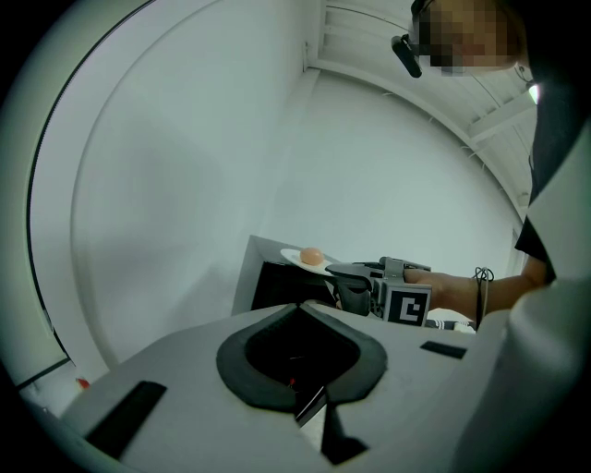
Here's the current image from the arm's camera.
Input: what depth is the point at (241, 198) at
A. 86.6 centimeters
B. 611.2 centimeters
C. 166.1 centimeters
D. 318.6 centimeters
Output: A
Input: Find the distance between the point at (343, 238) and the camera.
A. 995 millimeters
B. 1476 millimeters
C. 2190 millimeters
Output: A
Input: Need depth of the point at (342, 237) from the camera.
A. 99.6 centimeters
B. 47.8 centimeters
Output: A
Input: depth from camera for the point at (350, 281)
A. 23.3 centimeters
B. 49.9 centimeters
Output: A
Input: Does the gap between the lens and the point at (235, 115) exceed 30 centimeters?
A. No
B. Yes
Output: B
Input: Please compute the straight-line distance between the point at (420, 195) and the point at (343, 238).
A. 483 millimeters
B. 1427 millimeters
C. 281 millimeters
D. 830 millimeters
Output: D
